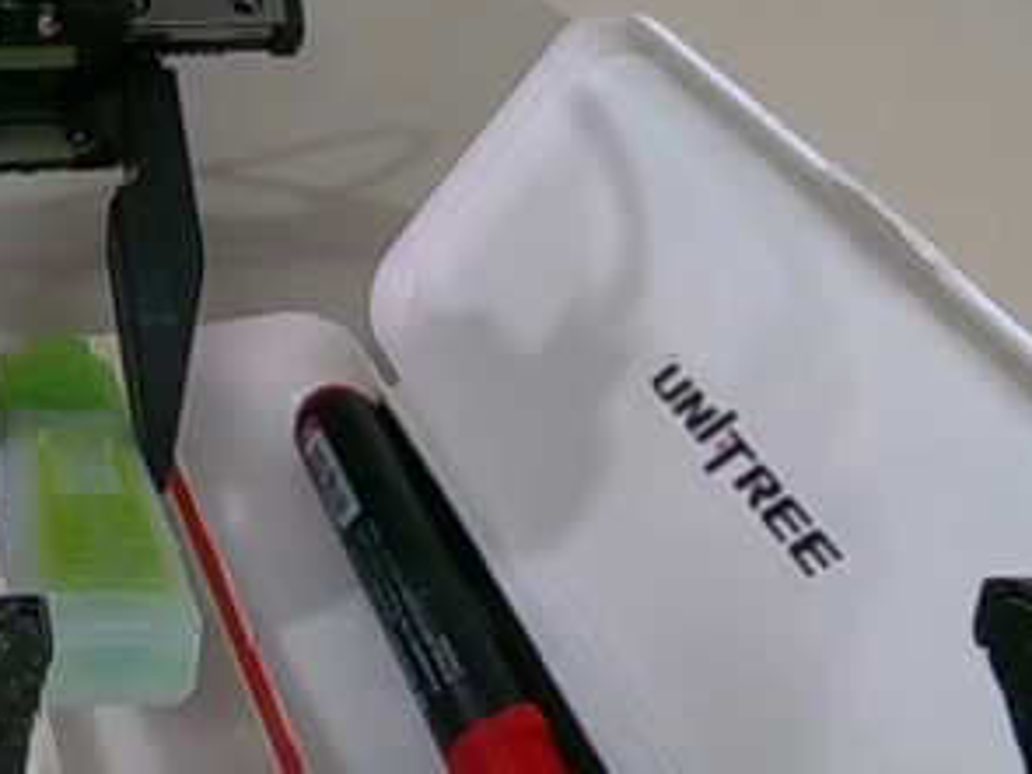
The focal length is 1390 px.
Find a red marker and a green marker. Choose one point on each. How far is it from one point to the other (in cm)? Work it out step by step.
Red marker: pixel (495, 740), depth ≈ 22.4 cm
Green marker: pixel (85, 530), depth ≈ 21.7 cm
Gap in the image plane ≈ 7.3 cm
Depth gap = 22.4 − 21.7 = 0.7 cm
Straight-line distance = √(gap in the image plane² + depth gap²) = √(7.3² + 0.7²) = 7.3 cm
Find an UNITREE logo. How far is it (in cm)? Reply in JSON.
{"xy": [736, 467], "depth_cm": 22.5}
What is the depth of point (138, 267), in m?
0.24
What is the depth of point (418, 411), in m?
0.28
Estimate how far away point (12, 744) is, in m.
0.10
